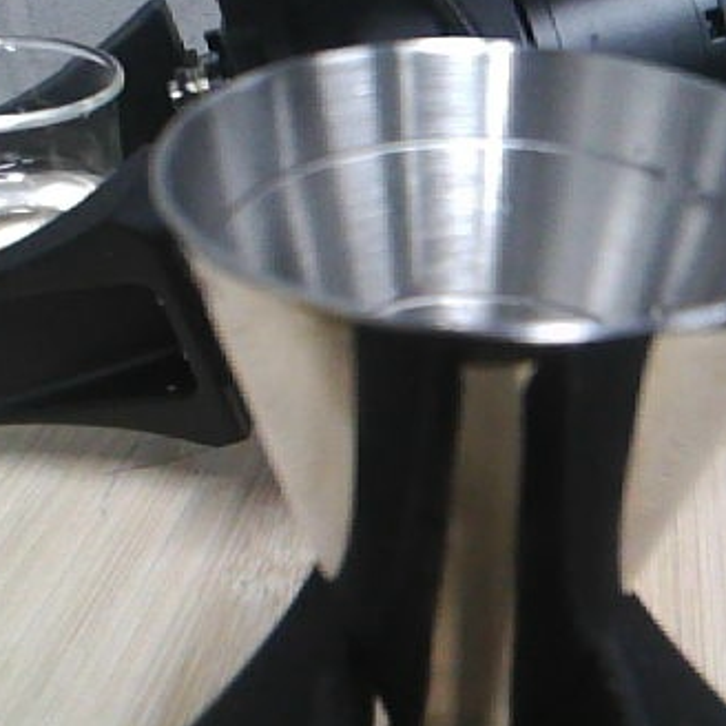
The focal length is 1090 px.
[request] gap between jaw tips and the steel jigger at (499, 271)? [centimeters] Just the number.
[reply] 4.1
